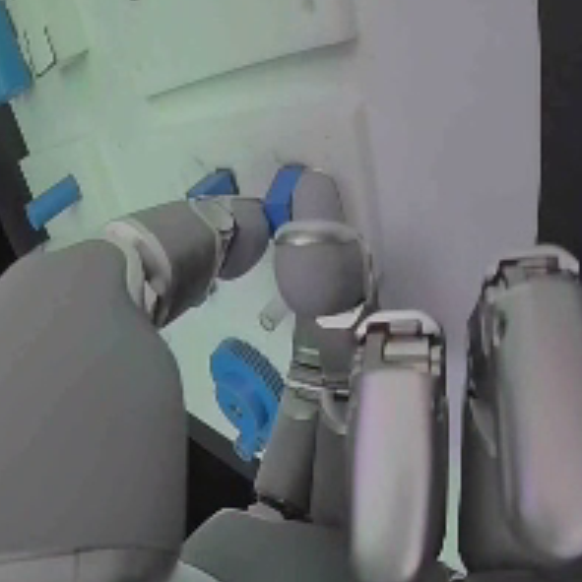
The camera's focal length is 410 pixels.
So how far away from us is the spot at pixel [515, 57] in this picture?
1) 9 cm
2) 16 cm
1) 9 cm
Which is closer: the spot at pixel [341, 78], the spot at pixel [415, 291]?
1) the spot at pixel [415, 291]
2) the spot at pixel [341, 78]
2) the spot at pixel [341, 78]
The spot at pixel [536, 134] to the spot at pixel [515, 57], how far? Roughly is fine.
2 cm
between the spot at pixel [515, 66] and the spot at pixel [326, 98] which is further from camera
1) the spot at pixel [326, 98]
2) the spot at pixel [515, 66]
1) the spot at pixel [326, 98]
Please tell me the depth of the spot at pixel [509, 134] as seen from the camera.
1) 5 cm
2) 10 cm
2) 10 cm
Now find how far the spot at pixel [326, 98] is from the spot at pixel [509, 134].
1) 9 cm
2) 6 cm
2) 6 cm
Distance, the spot at pixel [415, 291] to the spot at pixel [515, 66]?
1) 4 cm
2) 26 cm
3) 7 cm
4) 14 cm
3) 7 cm
What is the distance between the camera and the spot at pixel [536, 134]?
1) 6 cm
2) 9 cm
3) 15 cm
4) 4 cm
2) 9 cm
